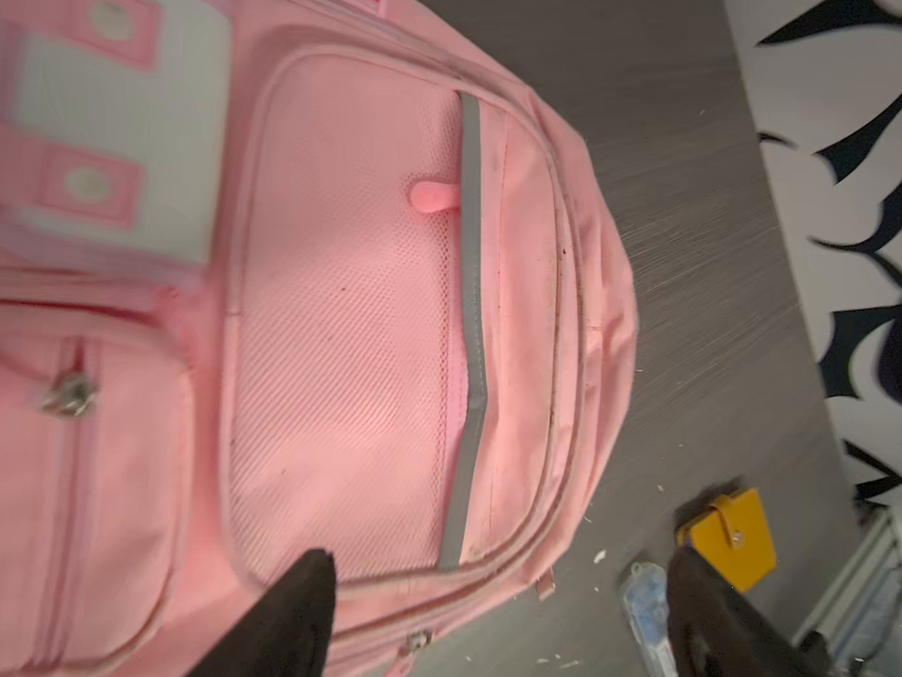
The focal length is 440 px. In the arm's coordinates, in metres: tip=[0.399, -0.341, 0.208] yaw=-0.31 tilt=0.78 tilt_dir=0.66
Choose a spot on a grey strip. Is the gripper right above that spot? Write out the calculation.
Grey strip: at (473, 318)
Where the gripper would land: (369, 494)
Gap right in the image ≈ 0.049 m
Gap up in the image ≈ 0.073 m
Image right, in the arm's axes = (cos(yaw), sin(yaw)) = (cos(-0.31), sin(-0.31)) = (0.952, -0.305)
Image up, in the arm's axes = (-sin(yaw), cos(yaw)) = (0.305, 0.952)
Move = gap right · image right + gap up · image up = 0.049 · (0.952, -0.305) + 0.073 · (0.305, 0.952) = (0.069, 0.055) m
New position = tip + move = (0.399, -0.341) + (0.069, 0.055) = (0.468, -0.286) m
Length of the move = √(0.069² + 0.055²) = 0.088 m
Lined up (within 0.02 m)? 0.088 ≥ 0.02, so no
